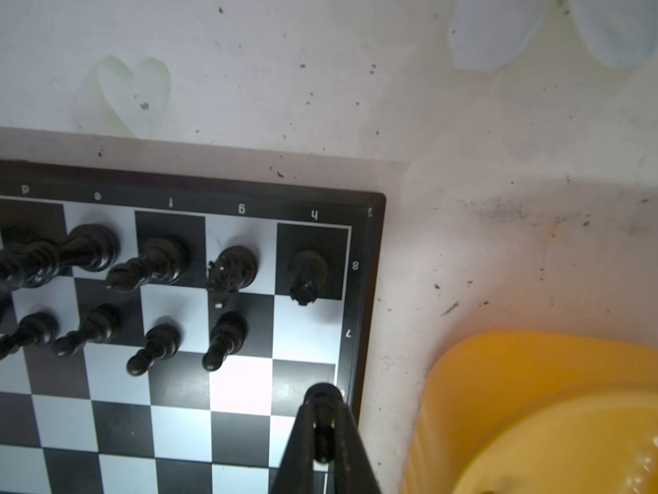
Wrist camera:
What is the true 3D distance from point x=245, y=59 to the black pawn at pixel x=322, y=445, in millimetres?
145
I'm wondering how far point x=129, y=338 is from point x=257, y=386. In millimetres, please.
67
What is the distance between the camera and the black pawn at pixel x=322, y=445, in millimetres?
79
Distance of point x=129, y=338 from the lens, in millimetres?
133
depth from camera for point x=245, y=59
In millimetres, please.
126
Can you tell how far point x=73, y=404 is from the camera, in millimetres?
140
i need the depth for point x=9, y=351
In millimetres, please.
114
